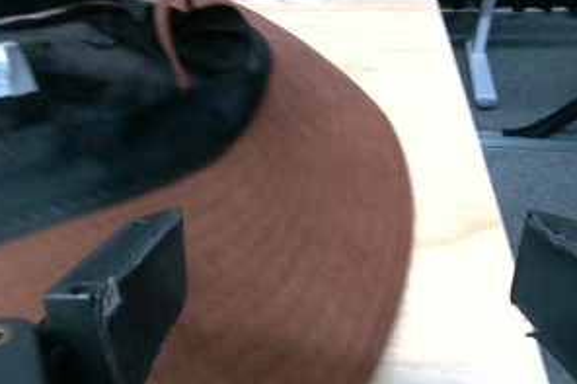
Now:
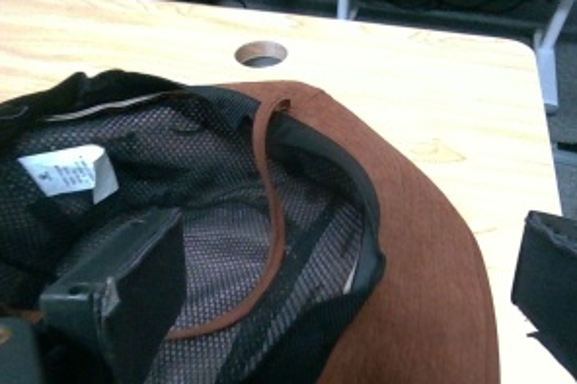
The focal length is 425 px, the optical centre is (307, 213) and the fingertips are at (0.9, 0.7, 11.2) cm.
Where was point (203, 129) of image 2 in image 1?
[120, 44]
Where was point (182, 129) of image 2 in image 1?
[97, 43]
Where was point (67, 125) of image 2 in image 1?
out of view
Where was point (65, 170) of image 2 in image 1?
out of view
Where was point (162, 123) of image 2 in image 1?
[77, 36]
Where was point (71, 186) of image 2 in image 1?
out of view
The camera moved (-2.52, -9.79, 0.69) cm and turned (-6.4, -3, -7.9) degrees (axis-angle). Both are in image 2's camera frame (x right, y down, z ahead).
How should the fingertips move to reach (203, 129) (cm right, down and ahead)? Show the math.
In image 1: (120, 44)
Lens distortion: small
With the camera's turn undone = (120, 44) rotated by (6.4, 3, 7.9) degrees = (165, -33)
Shift in y = -33 − 129 = -162 px
Pixels from centre = -33 − 213 = -246 px
Depth = (focal length × move down − pixels from centre × move ahead) ÷ shift = (425 × (-9.79) − (-246) × 0.69) ÷ (-162) = (-4160.75 − (-169.74)) ÷ (-162) = -3991.01 ÷ (-162) = 24.6 cm
Right of the camera = (x − centre x) × depth ÷ focal length = (203 − 307) × 24.6 ÷ 425 = -6.0 cm
Down from the camera = (y − centre y) × depth ÷ focal length = (129 − 213) × 24.6 ÷ 425 = -4.9 cm
Offset = (right, down, depth) − fingertips = (-6.0, -4.9, 24.6) − (0.9, 0.7, 11.2) = (-6.9, -5.6, 13.4) cm
Between the fingers? no
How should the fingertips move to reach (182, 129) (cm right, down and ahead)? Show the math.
In image 1: (97, 43)
Lens distortion: small
With the camera's turn undone = (97, 43) rotated by (6.4, 3, 7.9) degrees = (142, -37)
Shift in y = -37 − 129 = -166 px
Pixels from centre = -37 − 213 = -250 px
Depth = (focal length × move down − pixels from centre × move ahead) ÷ shift = (425 × (-9.79) − (-250) × 0.69) ÷ (-166) = (-4160.75 − (-172.5)) ÷ (-166) = -3988.25 ÷ (-166) = 24.0 cm
Right of the camera = (x − centre x) × depth ÷ focal length = (182 − 307) × 24.0 ÷ 425 = -7.1 cm
Down from the camera = (y − centre y) × depth ÷ focal length = (129 − 213) × 24.0 ÷ 425 = -4.7 cm
Offset = (right, down, depth) − fingertips = (-7.1, -4.7, 24.0) − (0.9, 0.7, 11.2) = (-8.0, -5.4, 12.8) cm
Between the fingers? no
